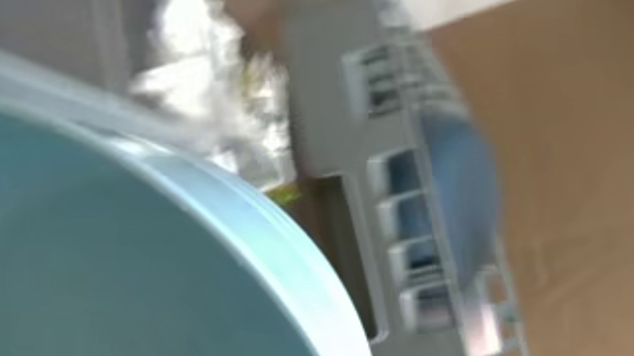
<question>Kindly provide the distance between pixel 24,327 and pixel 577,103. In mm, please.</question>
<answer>It's about 1042 millimetres.</answer>
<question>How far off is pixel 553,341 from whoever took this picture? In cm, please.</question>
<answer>That's 101.2 centimetres.</answer>
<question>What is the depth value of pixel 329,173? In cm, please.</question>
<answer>It's roughly 57.9 centimetres from the lens.</answer>
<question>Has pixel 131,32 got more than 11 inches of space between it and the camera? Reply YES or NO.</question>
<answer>YES.</answer>
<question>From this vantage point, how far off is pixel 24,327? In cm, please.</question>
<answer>Looks like 13.2 centimetres.</answer>
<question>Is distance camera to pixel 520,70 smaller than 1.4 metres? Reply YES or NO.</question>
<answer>YES.</answer>
